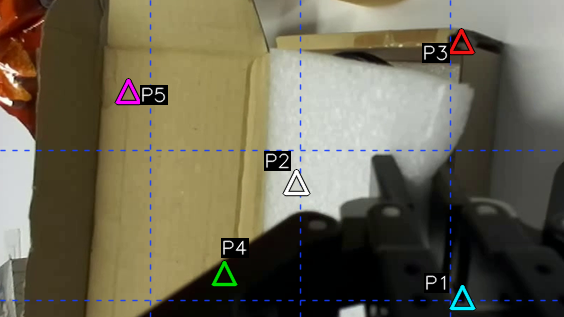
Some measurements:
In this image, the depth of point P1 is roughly 5.0 inches.
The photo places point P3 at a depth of 8.7 inches.
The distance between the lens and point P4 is 4.1 inches.
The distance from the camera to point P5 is 13.6 inches.
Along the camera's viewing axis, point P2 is 8.4 inches out.
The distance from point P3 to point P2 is 3.8 inches.
